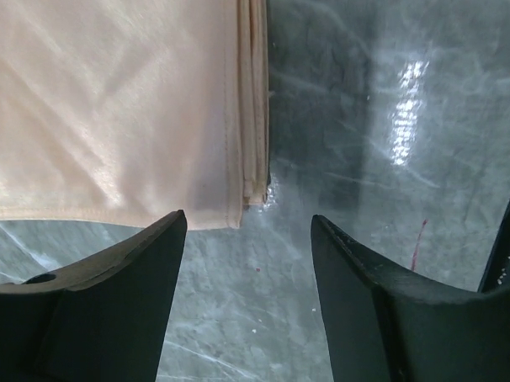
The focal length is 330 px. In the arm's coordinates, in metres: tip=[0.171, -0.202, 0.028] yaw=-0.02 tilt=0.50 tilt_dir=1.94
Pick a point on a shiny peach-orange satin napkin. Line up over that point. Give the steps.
Shiny peach-orange satin napkin: pixel (130, 81)
Going straight down, the gripper lands at: (255, 204)
Offset right in the picture ≈ -0.059 m
Offset up in the picture ≈ 0.057 m
Picture right, in the arm's axes = (cos(yaw), sin(yaw)) = (cos(-0.02), sin(-0.02)) = (1.000, -0.020)
Picture up, in the arm's axes = (-sin(yaw), cos(yaw)) = (0.020, 1.000)
Move = offset right × picture right + offset up × picture up = -0.059 × (1.000, -0.020) + 0.057 × (0.020, 1.000) = (-0.058, 0.058) m
Goal = tip + move = (0.171, -0.202) + (-0.058, 0.058) = (0.113, -0.144) m
Length of the move = √((-0.058)² + 0.058²) = 0.082 m
Already lined up (within 0.02 m)? 0.082 ≥ 0.02, so no
